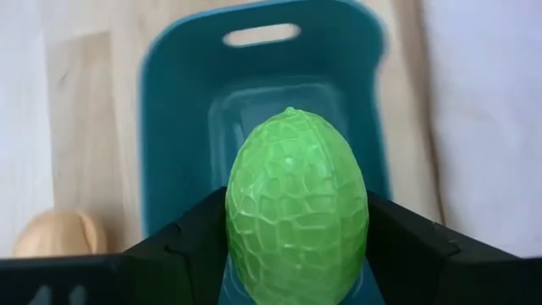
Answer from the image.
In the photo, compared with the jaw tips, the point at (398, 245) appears lower.
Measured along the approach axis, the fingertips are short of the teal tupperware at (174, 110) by 1.3 inches.
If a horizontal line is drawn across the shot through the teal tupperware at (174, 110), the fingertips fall below it.
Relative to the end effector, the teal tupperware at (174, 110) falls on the left.
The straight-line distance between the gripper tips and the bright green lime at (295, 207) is 1.4 inches.
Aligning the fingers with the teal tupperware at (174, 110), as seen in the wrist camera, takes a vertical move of 1.2 inches up.
